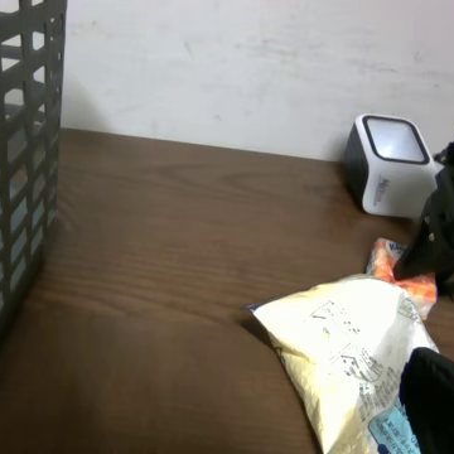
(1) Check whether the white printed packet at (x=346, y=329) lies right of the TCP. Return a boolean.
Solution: true
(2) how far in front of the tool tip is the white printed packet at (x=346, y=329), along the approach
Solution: approximately 13.8 centimetres
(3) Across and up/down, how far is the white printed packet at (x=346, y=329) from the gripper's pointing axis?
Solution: right by 9.4 centimetres; down by 10.3 centimetres
